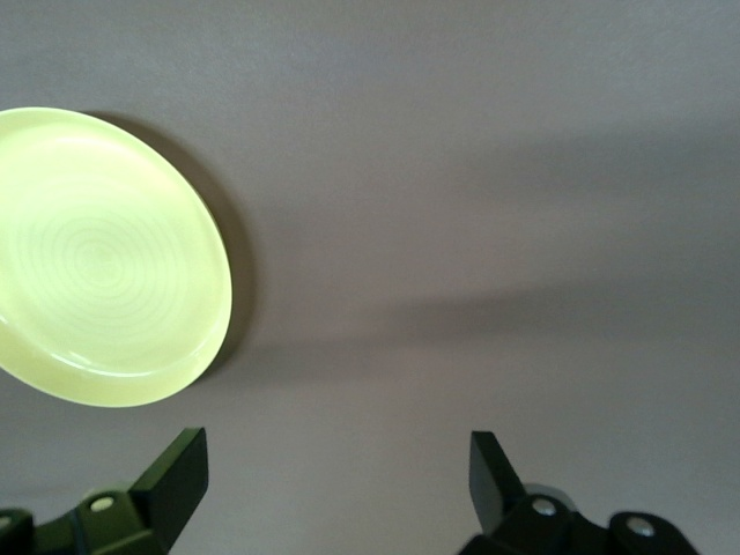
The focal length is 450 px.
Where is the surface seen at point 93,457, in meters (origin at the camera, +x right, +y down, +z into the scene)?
(-0.214, 0.136, 0.339)

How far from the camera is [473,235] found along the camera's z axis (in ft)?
0.85

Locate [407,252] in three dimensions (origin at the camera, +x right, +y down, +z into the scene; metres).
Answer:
(0.021, -0.016, 0.266)

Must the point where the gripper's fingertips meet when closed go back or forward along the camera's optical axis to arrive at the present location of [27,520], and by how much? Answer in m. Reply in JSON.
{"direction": "back", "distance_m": 0.059}

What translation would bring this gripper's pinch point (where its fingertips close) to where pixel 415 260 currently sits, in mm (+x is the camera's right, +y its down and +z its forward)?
(36, -71, 104)

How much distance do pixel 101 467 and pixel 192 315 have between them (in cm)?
16.6

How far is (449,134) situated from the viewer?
24.2cm

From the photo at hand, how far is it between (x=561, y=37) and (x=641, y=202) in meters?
0.10

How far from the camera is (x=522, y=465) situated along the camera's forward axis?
31.5 cm

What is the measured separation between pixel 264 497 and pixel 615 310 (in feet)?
0.93

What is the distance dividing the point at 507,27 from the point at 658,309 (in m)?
0.18

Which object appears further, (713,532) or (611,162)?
(713,532)

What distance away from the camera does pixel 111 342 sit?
0.975ft

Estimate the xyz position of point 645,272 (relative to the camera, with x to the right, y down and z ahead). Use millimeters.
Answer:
(160, -4, 261)

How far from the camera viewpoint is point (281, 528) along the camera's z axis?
0.35m

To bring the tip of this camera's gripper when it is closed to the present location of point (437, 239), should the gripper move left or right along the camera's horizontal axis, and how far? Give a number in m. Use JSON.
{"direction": "right", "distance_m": 0.049}

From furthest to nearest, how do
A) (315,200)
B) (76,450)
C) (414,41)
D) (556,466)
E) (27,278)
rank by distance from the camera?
(76,450) > (556,466) > (27,278) > (315,200) > (414,41)

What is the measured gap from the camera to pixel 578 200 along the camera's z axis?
0.25 metres

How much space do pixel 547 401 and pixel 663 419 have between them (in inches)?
3.07

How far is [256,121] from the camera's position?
24.6cm

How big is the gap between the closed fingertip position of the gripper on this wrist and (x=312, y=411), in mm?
153

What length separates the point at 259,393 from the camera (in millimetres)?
308

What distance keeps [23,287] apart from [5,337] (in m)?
0.04

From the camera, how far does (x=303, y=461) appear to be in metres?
0.33

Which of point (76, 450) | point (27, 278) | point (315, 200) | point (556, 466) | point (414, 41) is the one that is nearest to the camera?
point (414, 41)

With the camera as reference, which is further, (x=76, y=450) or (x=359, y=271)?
(x=76, y=450)

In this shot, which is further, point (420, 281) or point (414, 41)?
point (420, 281)
